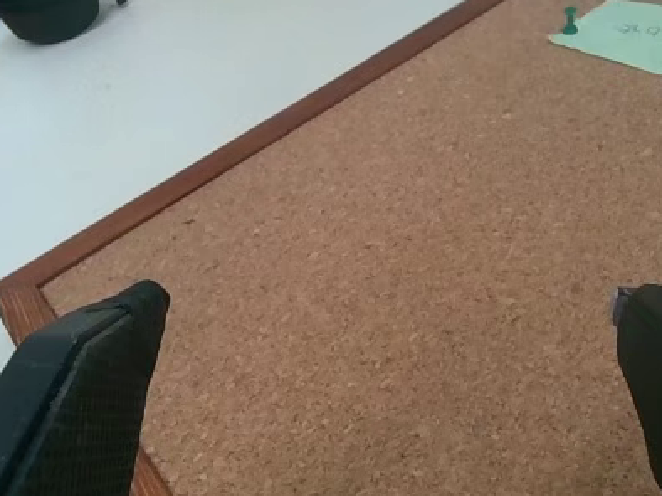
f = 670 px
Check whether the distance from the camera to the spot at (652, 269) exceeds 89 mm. Yes.
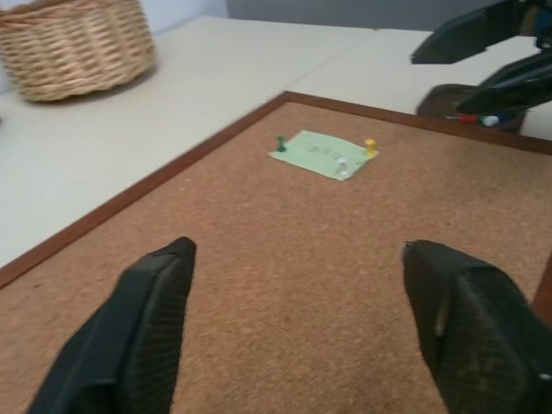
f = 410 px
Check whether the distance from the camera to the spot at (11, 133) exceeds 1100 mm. No.
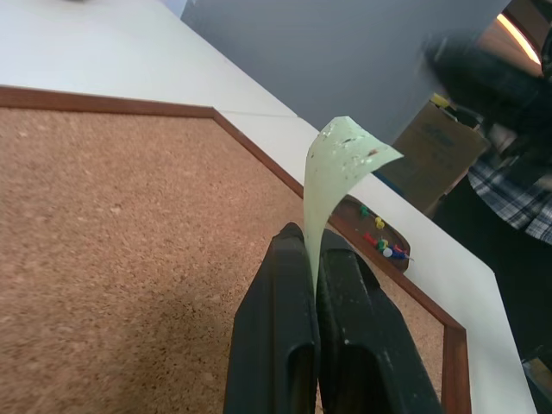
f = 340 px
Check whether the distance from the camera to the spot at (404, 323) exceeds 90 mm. No.
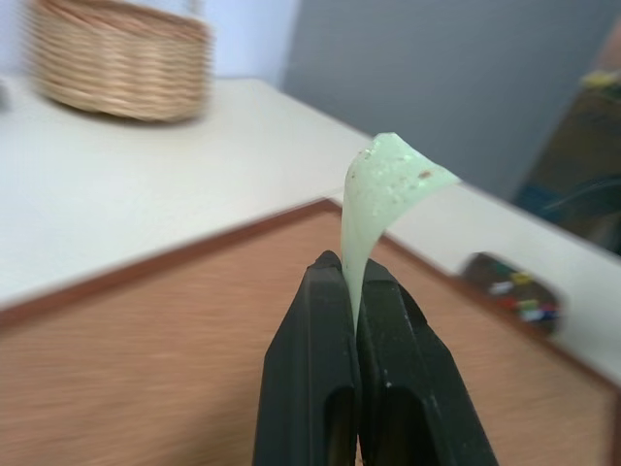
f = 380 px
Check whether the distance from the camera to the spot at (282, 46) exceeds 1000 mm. No.
